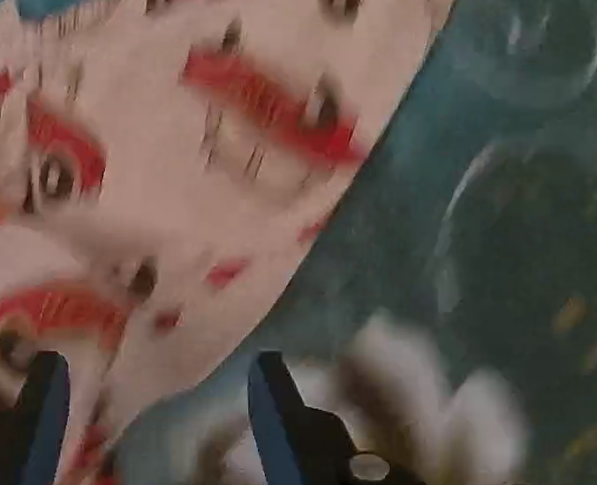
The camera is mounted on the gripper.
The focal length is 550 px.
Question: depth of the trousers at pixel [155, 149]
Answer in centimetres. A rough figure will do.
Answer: 25

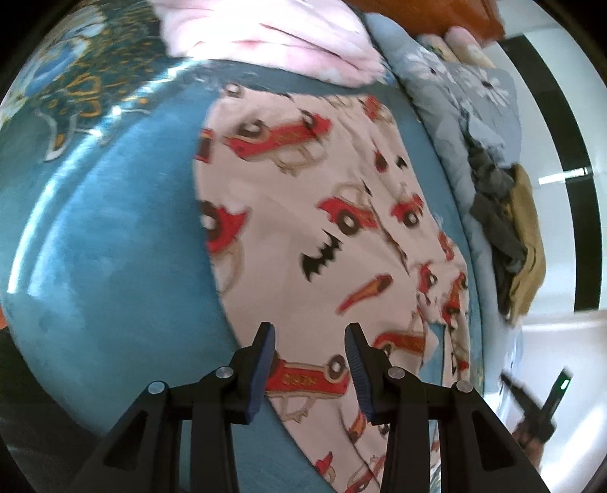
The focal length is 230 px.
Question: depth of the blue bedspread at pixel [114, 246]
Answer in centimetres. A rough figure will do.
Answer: 11

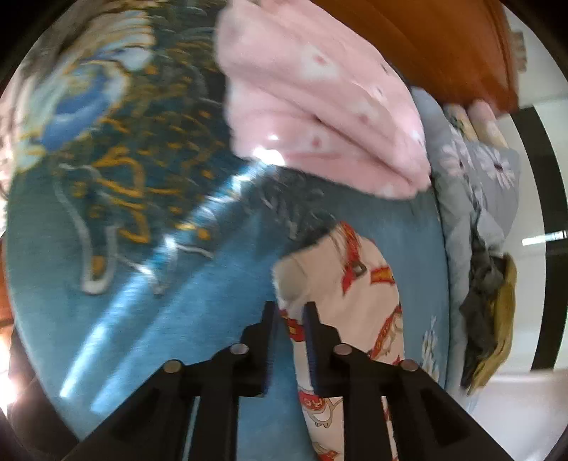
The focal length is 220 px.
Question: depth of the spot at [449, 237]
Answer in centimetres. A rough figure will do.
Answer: 40

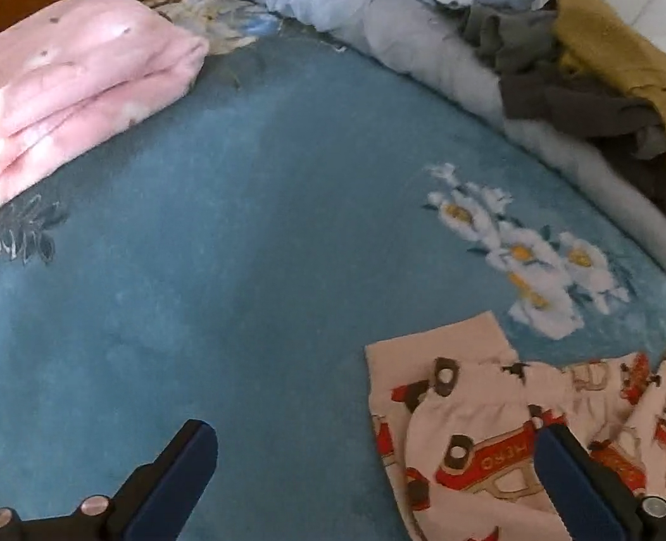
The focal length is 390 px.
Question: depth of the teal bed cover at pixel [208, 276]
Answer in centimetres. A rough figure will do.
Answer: 22

